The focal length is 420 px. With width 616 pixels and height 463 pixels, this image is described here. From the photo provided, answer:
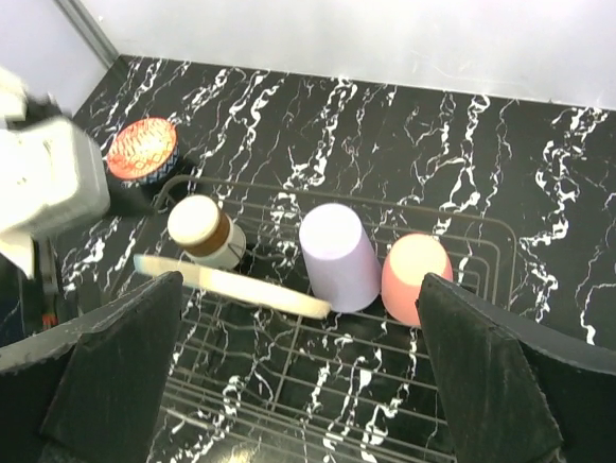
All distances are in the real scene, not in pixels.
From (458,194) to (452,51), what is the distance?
0.683ft

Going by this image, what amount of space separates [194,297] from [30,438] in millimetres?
510

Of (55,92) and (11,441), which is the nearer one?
(11,441)

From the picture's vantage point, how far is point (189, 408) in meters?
0.495

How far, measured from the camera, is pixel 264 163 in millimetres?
647

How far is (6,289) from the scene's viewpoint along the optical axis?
0.742ft

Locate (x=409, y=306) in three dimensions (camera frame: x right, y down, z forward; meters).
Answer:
(0.102, 0.075, 0.419)

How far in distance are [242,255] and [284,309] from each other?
20.5cm

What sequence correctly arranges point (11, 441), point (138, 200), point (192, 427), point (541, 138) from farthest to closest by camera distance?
point (541, 138), point (192, 427), point (138, 200), point (11, 441)

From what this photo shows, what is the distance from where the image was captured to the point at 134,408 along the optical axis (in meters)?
0.108

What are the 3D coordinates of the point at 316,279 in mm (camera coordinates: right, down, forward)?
(9, 50, 431)

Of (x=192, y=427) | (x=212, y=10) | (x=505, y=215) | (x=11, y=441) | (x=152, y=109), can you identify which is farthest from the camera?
(x=152, y=109)

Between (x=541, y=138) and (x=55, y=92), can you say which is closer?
(x=541, y=138)

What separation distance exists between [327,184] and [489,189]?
0.220 metres

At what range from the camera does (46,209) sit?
175 millimetres

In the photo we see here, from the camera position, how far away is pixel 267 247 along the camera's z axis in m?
0.576

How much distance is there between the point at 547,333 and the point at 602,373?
0.031m

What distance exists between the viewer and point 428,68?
62.6 centimetres

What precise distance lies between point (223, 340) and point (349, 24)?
478 mm

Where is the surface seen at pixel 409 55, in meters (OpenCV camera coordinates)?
(0.151, -0.261, 0.616)

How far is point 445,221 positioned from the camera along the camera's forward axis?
1.781 ft

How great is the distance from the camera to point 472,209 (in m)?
0.544

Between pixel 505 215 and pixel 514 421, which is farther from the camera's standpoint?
pixel 505 215
